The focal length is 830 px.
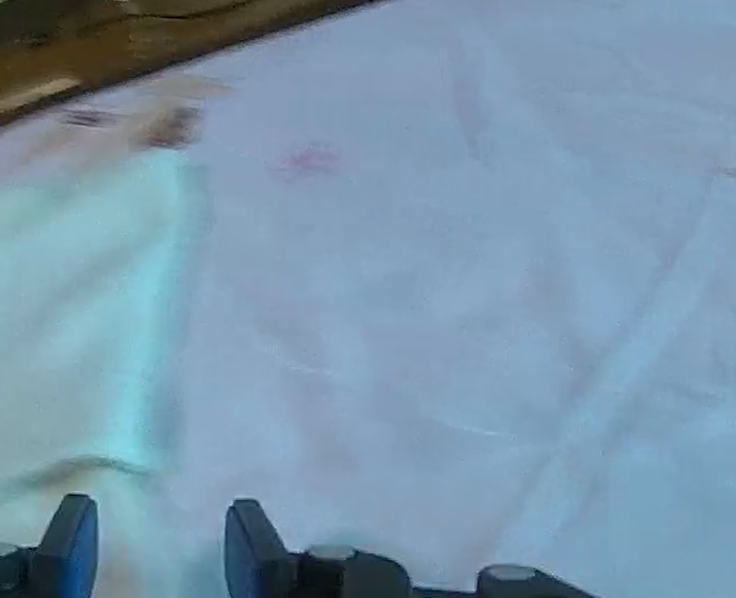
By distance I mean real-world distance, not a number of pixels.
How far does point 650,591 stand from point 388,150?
0.668 ft

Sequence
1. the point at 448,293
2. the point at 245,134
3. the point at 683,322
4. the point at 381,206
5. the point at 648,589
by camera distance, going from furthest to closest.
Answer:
the point at 245,134, the point at 381,206, the point at 448,293, the point at 683,322, the point at 648,589

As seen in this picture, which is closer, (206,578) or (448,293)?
(206,578)

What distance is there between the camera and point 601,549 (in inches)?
6.99

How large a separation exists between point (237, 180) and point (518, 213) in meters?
0.113

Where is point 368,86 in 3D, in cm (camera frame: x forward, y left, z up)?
(37.1, -0.2, 9.6)

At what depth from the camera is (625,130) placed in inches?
12.04

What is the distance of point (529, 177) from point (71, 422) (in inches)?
6.96

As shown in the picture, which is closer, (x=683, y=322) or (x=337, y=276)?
(x=683, y=322)

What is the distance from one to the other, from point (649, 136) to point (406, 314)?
128 millimetres

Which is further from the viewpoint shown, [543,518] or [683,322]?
[683,322]

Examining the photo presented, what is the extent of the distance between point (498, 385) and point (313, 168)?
0.137 meters

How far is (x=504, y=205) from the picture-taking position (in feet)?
0.927

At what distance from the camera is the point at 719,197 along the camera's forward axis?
10.42 inches

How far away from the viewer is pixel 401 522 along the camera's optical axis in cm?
19.2

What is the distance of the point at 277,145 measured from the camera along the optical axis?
0.341 metres

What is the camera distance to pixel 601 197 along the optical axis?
277mm

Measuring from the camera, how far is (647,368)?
21.6 centimetres

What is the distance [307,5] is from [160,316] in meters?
0.519

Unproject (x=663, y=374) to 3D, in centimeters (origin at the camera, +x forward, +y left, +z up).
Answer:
(21.3, -8.0, -1.9)

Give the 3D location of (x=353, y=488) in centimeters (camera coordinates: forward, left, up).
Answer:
(20.1, 0.3, -4.6)

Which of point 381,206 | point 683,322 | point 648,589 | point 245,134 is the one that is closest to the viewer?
point 648,589

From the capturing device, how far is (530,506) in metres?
0.190
